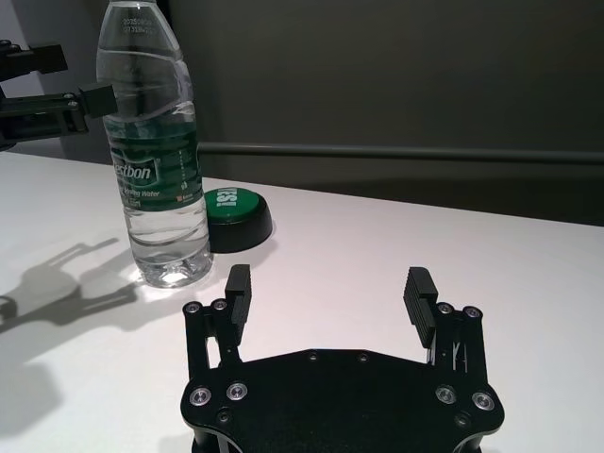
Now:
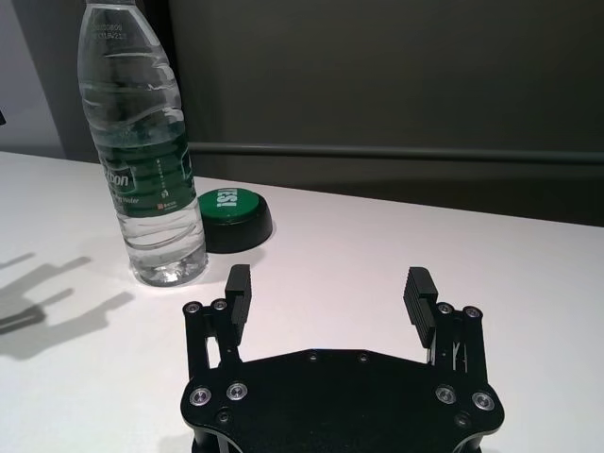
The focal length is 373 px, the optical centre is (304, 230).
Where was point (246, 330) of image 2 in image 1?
[246, 330]
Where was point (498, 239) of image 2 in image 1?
[498, 239]
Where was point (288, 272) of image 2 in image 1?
[288, 272]
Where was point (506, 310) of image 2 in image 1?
[506, 309]
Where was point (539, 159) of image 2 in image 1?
[539, 158]
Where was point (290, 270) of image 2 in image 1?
[290, 270]
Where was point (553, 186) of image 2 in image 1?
[553, 186]
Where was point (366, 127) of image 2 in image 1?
[367, 127]
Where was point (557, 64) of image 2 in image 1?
[557, 64]
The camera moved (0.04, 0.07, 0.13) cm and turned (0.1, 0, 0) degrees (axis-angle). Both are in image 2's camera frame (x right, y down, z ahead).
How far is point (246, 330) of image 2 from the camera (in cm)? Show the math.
In image 1: (246, 330)
Lens distortion: small
Without the rotation = (246, 330) rotated by (-0.1, 0, 0) degrees = (246, 331)
Disparity in y = 331 - 330 = 1 px, too small to triangulate
Estimated depth ~ 26.8 cm
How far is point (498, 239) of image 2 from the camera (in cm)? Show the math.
In image 1: (498, 239)
Lens distortion: small
Without the rotation = (498, 239) rotated by (-0.1, 0, 0) degrees = (498, 240)
Disparity in y = 240 - 239 = 1 px, too small to triangulate
Estimated depth ~ 37.0 cm
